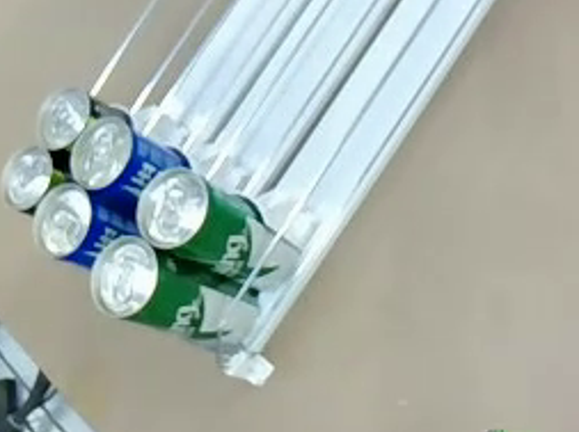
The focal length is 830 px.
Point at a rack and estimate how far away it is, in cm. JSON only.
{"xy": [312, 53], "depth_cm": 66.2}
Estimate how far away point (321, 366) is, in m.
0.58
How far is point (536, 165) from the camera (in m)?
0.55
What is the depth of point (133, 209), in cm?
56.5
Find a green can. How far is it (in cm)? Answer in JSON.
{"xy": [211, 229], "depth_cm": 50.9}
